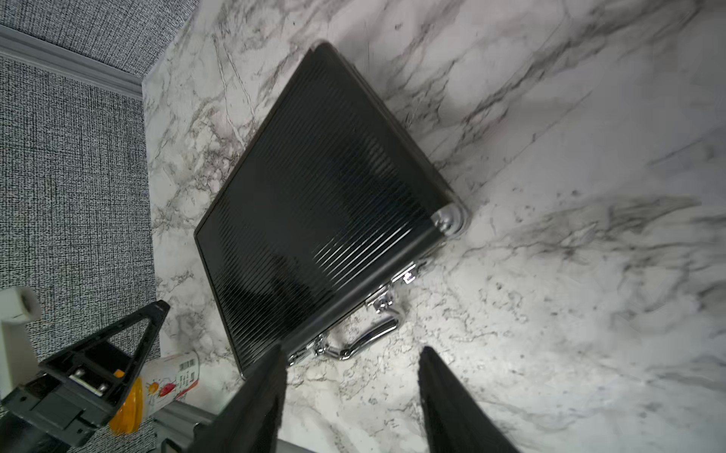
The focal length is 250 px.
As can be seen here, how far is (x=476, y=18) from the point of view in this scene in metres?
0.219

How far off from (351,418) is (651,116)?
35.4 centimetres

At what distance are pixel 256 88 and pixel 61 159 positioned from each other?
48.3 cm

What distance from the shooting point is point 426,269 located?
0.242 m

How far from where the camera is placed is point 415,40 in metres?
0.249

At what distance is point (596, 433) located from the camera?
0.174 m

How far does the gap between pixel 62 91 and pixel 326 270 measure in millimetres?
739

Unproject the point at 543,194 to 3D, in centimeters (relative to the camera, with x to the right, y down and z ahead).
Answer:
(14.3, -2.0, 19.3)

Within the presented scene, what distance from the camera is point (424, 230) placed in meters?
0.178

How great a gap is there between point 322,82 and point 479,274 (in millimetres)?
211

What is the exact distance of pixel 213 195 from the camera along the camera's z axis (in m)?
0.464

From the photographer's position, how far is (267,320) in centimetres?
27.3

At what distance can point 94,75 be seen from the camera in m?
0.582

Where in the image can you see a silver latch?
[408, 276]

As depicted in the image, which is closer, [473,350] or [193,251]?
[473,350]

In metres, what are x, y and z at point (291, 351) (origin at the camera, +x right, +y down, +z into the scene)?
(-0.065, 0.121, 0.256)

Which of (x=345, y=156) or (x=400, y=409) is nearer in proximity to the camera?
(x=345, y=156)

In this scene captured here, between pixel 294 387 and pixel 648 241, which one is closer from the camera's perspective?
pixel 648 241
